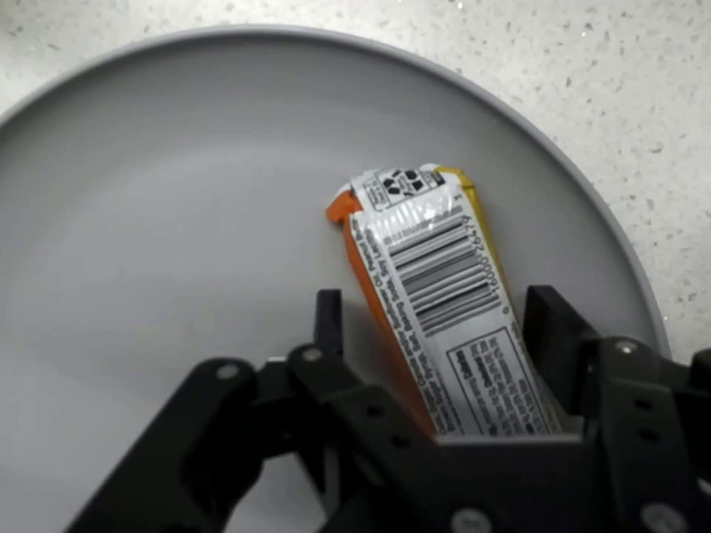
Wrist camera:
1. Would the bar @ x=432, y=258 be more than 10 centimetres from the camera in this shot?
Yes
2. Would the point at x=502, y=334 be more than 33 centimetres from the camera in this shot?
No
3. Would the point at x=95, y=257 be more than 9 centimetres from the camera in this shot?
Yes
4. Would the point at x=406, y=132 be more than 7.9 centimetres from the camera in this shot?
Yes
